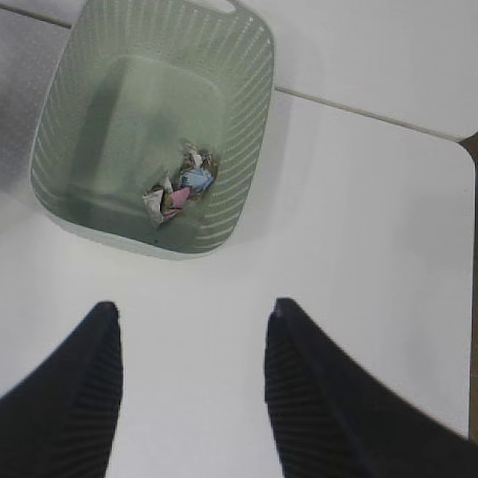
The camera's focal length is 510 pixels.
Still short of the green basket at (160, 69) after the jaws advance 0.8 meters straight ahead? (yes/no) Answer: no
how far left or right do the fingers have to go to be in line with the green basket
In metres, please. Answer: Just about 0.022 meters left.
